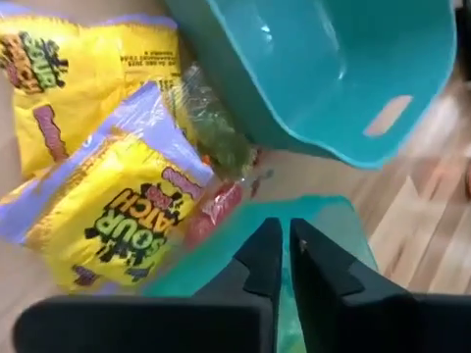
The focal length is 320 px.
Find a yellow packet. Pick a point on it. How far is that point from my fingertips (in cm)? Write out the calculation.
Where the fingertips would meet: pixel (288, 234), depth ≈ 11.0 cm
Yellow packet: pixel (94, 214), depth ≈ 12.4 cm
Ahead = object depth - fingertip depth = 12.4 - 11.0 = 1.4 cm
Right of the fingertips ≈ -7.4 cm
Down from the fingertips ≈ -0.5 cm
Straight-line distance = sqrt(ahead^2 + right^2 + down^2) = sqrt(1.4^2 + (-7.4)^2 + (-0.5)^2) = 7.5 cm
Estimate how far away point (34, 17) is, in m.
0.124
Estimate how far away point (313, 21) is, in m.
0.227
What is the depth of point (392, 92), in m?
0.201
